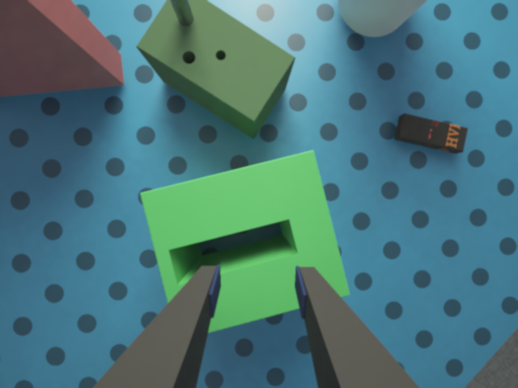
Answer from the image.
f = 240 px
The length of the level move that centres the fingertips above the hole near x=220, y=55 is 4.6 inches.
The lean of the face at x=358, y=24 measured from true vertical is 6°.
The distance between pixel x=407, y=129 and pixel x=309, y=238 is 4.9 inches.
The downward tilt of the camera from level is 88°.
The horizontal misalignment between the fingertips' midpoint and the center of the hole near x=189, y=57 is 4.7 inches.
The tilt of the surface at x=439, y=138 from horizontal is 0°.
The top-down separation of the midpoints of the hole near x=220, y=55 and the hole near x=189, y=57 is 0.7 inches.
